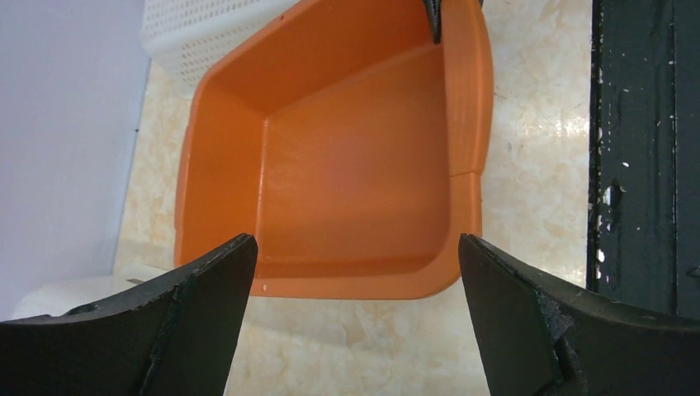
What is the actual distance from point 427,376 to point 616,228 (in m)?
0.250

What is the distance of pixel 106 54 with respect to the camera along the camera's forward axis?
0.619 metres

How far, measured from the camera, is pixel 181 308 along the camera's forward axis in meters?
0.086

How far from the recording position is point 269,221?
1.566ft

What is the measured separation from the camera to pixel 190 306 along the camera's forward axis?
9.1cm

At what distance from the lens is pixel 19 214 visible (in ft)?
1.707

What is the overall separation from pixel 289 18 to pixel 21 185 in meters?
0.488

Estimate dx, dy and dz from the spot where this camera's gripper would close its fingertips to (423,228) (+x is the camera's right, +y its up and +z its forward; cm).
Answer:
(6.5, -1.1, 19.7)

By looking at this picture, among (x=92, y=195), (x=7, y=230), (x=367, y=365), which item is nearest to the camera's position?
(x=367, y=365)

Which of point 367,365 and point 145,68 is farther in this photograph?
point 145,68

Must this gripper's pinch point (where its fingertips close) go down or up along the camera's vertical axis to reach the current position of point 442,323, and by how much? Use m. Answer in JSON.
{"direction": "down", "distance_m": 0.121}

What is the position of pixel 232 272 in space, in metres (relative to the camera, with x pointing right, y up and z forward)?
(-0.042, -0.025, 0.121)

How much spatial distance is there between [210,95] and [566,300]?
46.4 cm

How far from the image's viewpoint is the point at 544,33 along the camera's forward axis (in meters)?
0.403

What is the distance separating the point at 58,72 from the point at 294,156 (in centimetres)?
42.5

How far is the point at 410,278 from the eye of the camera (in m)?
0.232

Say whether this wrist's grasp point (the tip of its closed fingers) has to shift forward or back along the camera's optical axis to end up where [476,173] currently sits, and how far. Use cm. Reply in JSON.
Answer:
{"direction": "forward", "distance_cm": 5.4}

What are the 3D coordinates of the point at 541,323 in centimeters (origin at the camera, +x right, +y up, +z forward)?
(4.4, -3.0, 8.3)

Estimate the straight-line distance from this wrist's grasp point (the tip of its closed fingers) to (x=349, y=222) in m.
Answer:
0.247

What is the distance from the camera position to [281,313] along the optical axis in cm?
47.7

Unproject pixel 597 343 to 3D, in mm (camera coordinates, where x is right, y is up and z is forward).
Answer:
(44, -26, 64)

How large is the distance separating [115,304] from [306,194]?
367 mm

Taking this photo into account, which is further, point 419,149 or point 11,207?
point 11,207

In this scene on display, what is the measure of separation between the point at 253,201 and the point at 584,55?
1.426 ft

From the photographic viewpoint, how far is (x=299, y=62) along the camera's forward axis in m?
0.406

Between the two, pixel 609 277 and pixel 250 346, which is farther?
pixel 250 346

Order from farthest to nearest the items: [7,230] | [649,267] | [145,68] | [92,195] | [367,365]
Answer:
[145,68] → [92,195] → [7,230] → [367,365] → [649,267]
